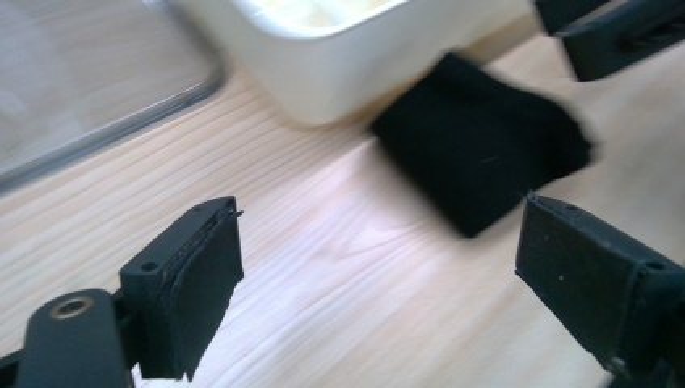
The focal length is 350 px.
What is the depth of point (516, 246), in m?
0.20
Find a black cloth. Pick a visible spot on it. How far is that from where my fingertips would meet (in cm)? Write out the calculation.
Where the fingertips would meet: pixel (372, 217), depth ≈ 11.4 cm
Black cloth: pixel (482, 141), depth ≈ 19.0 cm
Forward = object depth - fingertip depth = 19.0 - 11.4 = 7.6 cm
Right of the fingertips ≈ 6.6 cm
Down from the fingertips ≈ -3.6 cm
Total distance = √(forward² + right² + down²) = √(7.6² + 6.6² + (-3.6)²) = 10.7 cm
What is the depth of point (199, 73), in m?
0.24
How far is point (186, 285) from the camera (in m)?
0.07
